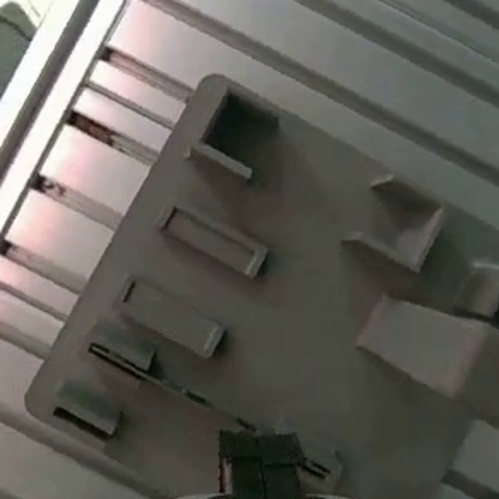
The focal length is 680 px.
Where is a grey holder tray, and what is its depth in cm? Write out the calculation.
Pixel: (280, 285)
Edge pixels: (113, 237), (464, 432)
Apparent span = sqrt((464 - 113)**2 + (432 - 237)**2) = 402 px
Real span ~ 21.6 cm
Depth = focal length * real span / apparent span = 680 * 21.6 / 402 = 36.5 cm
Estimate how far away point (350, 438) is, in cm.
36.2
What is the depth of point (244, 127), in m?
0.367
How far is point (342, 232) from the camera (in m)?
0.365
